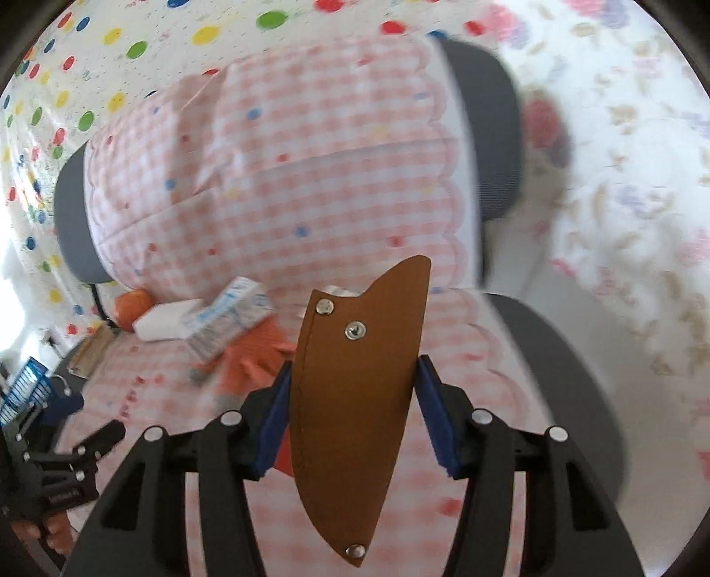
Input: Which is at less depth: the spot at x=416, y=452 or the spot at x=205, y=353?
Options: the spot at x=416, y=452 | the spot at x=205, y=353
Output: the spot at x=416, y=452
Input: Which is at less depth: the spot at x=154, y=445 or the spot at x=225, y=300?
Options: the spot at x=225, y=300 | the spot at x=154, y=445
Output: the spot at x=154, y=445
Input: Which is at less depth: the spot at x=494, y=124 or the spot at x=141, y=296?
Options: the spot at x=141, y=296 | the spot at x=494, y=124
Output: the spot at x=494, y=124
Input: How far away from the viewer does the spot at x=550, y=286 sit?
Options: 47.6 cm | 14.9 cm | 85.2 cm | 26.6 cm
Output: 47.6 cm
Input: How far from the spot at x=225, y=300 is the spot at x=416, y=452?
Options: 17.1 cm | 25.5 cm
Output: 25.5 cm
Input: Now find how far the spot at x=154, y=445 is from the spot at x=205, y=353.
Options: 23.2 cm | 36.4 cm
Output: 23.2 cm
